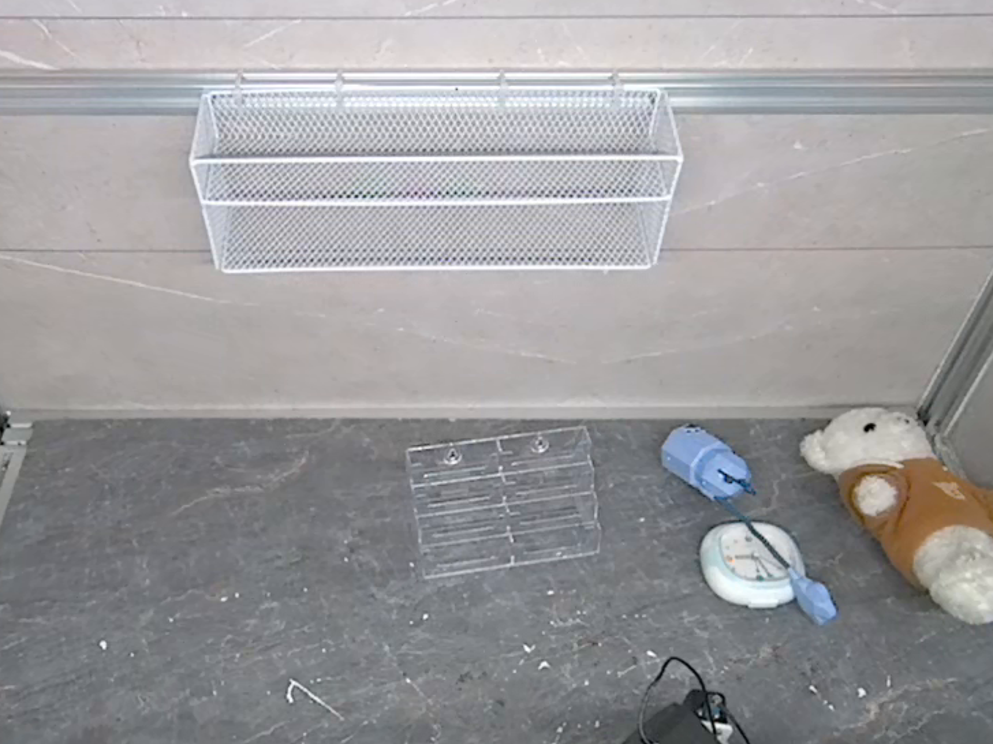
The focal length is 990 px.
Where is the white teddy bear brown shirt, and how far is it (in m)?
(954, 537), 1.009 m
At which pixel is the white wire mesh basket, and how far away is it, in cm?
(283, 197), 95.6 cm
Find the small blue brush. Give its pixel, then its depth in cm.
(813, 595), 100.8 cm
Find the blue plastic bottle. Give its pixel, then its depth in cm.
(709, 463), 110.5 cm
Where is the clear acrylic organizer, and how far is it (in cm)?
(516, 498), 110.1 cm
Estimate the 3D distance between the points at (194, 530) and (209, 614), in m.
0.117
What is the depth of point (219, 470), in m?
1.187
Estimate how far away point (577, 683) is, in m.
0.998
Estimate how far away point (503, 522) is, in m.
1.078
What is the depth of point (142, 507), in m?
1.143
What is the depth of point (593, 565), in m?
1.090
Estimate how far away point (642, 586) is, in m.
1.071
